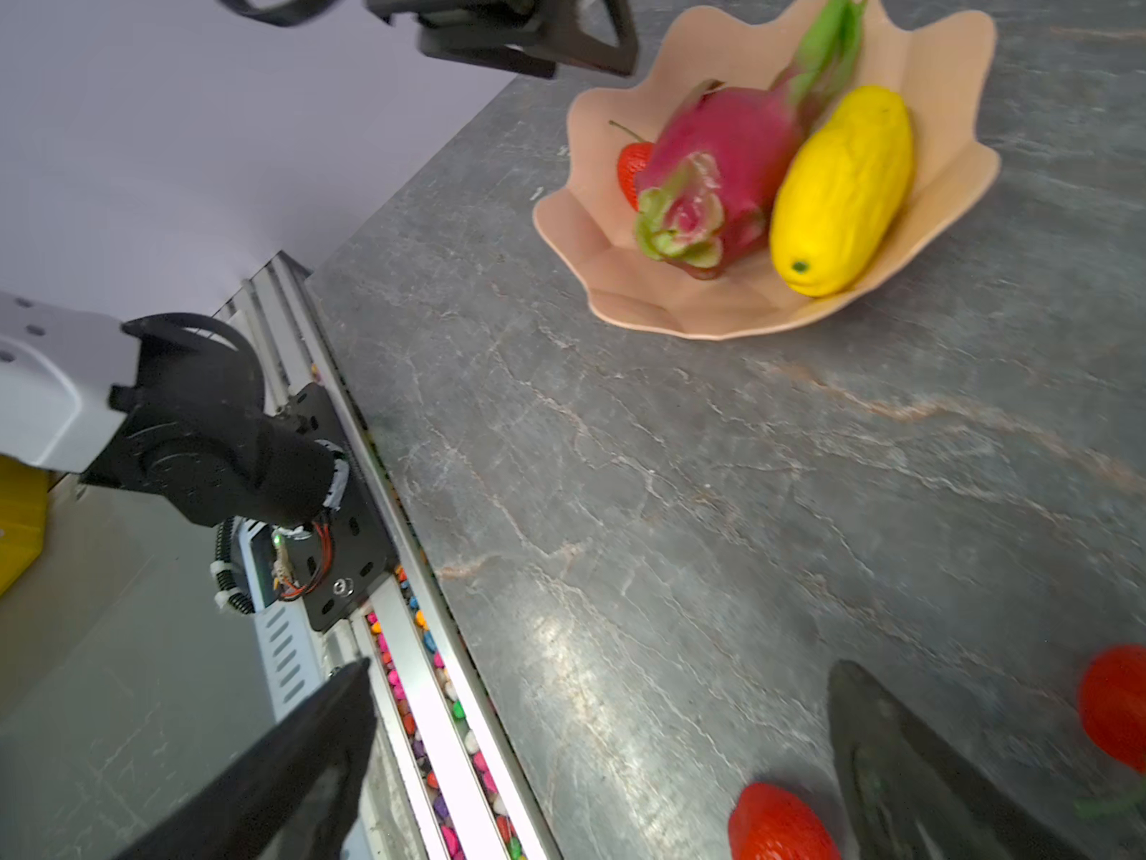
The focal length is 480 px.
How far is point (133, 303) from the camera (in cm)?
52.1
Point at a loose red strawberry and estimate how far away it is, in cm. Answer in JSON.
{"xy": [778, 826], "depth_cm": 18.2}
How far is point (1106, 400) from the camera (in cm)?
22.0
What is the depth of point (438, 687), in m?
0.289
